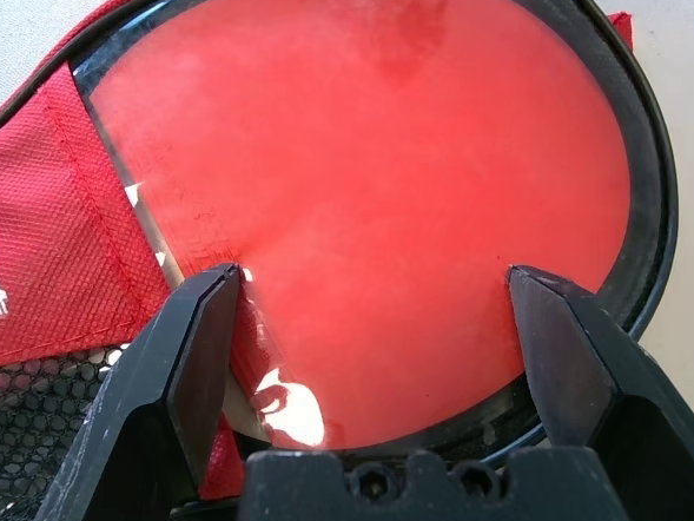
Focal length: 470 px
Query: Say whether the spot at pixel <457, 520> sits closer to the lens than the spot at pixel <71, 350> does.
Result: Yes
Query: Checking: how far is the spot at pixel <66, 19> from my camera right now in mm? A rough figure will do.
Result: About 148 millimeters
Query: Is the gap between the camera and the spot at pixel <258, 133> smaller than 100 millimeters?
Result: No
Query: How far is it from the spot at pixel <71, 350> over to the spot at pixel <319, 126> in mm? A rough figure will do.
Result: About 86 millimeters
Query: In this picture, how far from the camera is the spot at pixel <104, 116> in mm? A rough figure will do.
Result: About 131 millimeters
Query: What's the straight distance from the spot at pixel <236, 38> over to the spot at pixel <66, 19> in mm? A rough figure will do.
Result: About 59 millimeters
